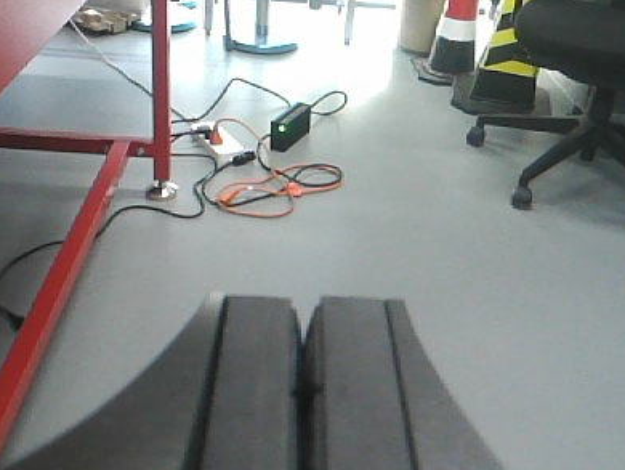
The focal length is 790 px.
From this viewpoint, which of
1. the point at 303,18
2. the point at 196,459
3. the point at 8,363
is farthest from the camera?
the point at 303,18

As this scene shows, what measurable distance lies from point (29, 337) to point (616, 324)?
1.122 metres

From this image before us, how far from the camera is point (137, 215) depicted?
1.810m

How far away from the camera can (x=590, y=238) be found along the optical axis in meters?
1.934

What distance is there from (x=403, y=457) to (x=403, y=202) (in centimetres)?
191.0

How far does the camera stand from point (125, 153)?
1768mm

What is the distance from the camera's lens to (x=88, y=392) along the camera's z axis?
131.6 centimetres

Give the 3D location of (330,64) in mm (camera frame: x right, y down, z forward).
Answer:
(68, -612, 2825)

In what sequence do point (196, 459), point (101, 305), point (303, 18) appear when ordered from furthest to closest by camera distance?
point (303, 18) → point (101, 305) → point (196, 459)

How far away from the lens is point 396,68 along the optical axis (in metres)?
2.856

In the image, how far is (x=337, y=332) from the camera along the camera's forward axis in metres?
0.107

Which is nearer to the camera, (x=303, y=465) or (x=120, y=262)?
(x=303, y=465)

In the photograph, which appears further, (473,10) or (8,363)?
(473,10)

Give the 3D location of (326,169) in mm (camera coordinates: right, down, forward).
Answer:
(37, -175, 2093)

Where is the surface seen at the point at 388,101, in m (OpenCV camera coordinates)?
(0.249, -0.433, 2.562)

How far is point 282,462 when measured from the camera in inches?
3.35

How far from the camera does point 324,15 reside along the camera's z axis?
10.993 ft

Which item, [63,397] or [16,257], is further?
[16,257]

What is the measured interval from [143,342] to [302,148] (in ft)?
3.009

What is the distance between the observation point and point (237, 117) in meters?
2.331

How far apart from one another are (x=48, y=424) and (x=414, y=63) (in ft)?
6.706

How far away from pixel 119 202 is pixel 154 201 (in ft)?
0.267

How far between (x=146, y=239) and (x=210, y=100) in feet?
2.705
